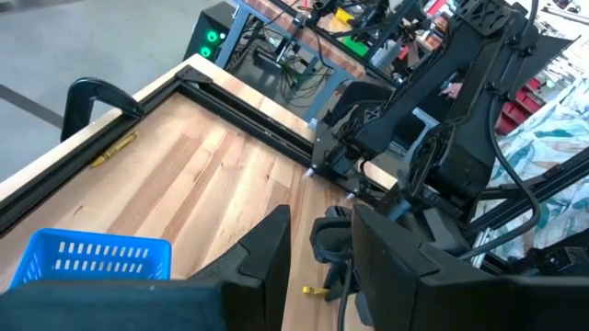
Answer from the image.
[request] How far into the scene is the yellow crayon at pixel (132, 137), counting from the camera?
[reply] 44.0 cm.
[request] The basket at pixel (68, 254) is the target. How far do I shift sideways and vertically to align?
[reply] Left by 22.4 cm and down by 11.5 cm.
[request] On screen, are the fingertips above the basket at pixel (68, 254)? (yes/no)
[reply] Yes.
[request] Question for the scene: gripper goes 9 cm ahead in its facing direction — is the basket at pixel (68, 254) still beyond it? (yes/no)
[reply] Yes.
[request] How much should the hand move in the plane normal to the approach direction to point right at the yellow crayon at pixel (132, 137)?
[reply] Left by 25.6 cm and down by 5.2 cm.
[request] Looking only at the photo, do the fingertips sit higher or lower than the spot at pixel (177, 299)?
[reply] Higher.
